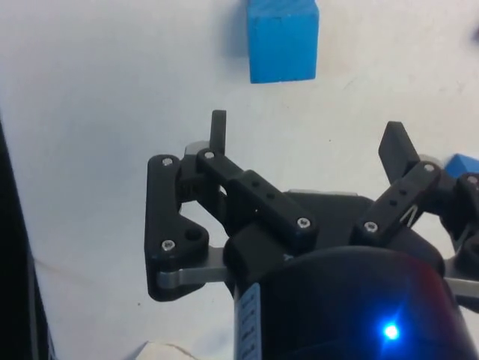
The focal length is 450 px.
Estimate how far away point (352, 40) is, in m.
0.386
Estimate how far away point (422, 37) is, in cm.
38.4
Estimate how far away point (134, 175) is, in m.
0.479
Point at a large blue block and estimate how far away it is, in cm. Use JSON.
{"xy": [283, 26], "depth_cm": 32.3}
